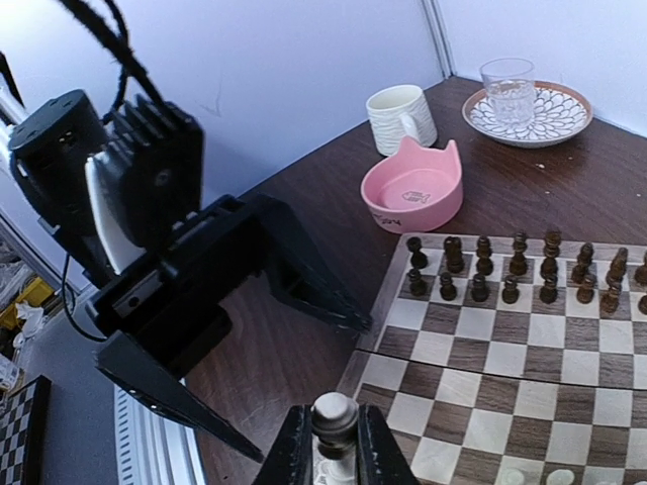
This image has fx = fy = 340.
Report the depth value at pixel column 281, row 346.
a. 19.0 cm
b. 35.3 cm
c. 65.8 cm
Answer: b.
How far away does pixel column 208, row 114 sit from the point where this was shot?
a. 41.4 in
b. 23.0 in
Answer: b.
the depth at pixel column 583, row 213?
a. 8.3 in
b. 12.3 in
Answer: b.
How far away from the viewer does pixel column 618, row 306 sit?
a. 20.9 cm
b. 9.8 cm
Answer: a.
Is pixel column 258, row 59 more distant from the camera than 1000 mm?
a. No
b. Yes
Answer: a.
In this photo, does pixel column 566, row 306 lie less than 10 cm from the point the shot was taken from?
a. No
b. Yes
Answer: a.
